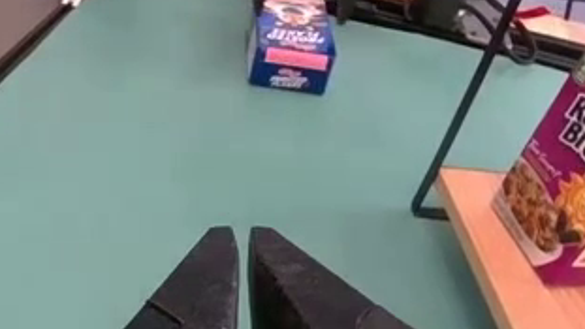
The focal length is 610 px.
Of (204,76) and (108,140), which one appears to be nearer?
(108,140)

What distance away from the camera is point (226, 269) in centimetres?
8.7

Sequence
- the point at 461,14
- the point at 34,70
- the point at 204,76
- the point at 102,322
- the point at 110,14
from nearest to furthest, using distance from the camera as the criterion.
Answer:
the point at 102,322 → the point at 34,70 → the point at 204,76 → the point at 110,14 → the point at 461,14

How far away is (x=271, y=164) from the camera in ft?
1.576

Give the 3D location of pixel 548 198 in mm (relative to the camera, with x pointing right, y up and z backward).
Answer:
(146, -19, -381)

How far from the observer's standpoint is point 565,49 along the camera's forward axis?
28.90 inches

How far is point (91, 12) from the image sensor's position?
60.1cm

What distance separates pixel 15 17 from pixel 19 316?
7.149 ft

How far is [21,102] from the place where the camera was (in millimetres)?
464

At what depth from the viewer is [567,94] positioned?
371 millimetres

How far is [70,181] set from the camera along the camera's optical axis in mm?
412

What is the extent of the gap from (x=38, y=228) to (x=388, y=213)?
24.9cm

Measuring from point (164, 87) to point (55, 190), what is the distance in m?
0.159

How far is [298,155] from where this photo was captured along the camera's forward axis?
1.629 feet

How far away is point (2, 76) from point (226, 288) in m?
0.478

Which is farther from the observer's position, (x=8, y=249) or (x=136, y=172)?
(x=136, y=172)

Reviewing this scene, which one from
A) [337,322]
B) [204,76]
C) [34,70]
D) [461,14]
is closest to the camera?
[337,322]

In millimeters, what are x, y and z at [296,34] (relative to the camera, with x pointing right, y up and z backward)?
(1, 115, -547)

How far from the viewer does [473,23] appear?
696 mm

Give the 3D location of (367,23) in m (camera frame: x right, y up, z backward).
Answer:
(0.081, 0.158, -0.703)

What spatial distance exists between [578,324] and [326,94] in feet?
0.948

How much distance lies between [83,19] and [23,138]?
0.196 m

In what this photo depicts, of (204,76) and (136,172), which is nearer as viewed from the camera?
(136,172)
